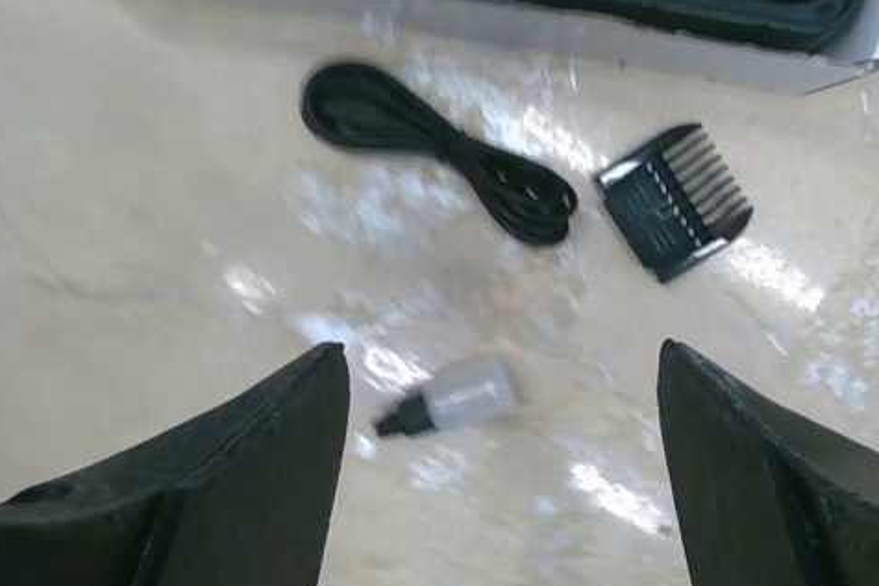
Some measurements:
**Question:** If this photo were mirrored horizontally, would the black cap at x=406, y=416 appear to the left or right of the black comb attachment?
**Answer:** Right.

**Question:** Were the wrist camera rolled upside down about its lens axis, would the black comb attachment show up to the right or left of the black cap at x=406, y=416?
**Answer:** Left.

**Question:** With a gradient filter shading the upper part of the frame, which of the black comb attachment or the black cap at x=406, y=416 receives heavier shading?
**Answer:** The black comb attachment.

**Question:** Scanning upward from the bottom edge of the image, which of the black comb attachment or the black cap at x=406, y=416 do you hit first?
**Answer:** The black cap.

